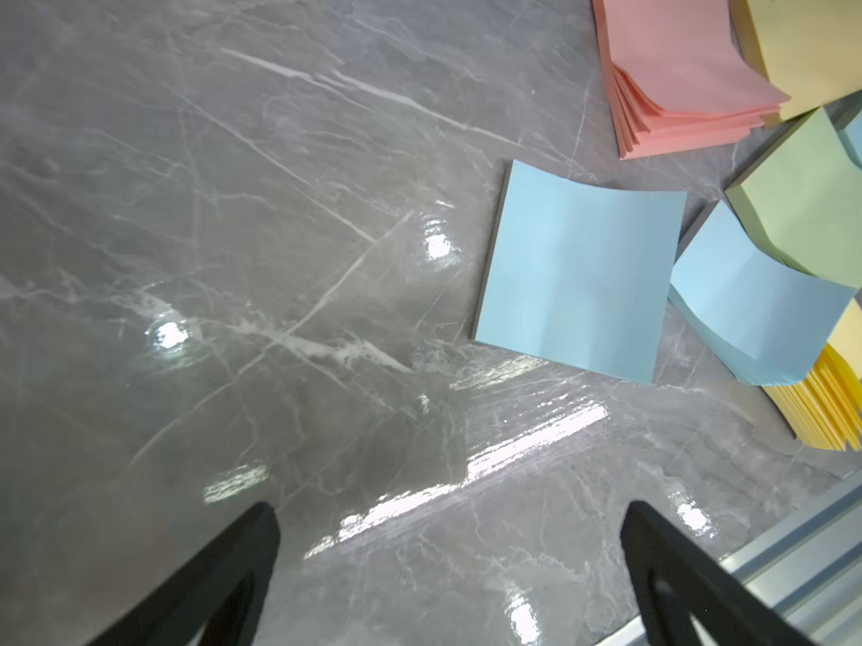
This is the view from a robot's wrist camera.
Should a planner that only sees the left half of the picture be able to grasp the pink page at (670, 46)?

no

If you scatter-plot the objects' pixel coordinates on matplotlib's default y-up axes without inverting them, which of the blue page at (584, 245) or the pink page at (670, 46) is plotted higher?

the blue page

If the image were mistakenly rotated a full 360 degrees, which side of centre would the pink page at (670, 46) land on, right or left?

right

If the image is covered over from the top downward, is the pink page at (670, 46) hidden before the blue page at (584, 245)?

yes

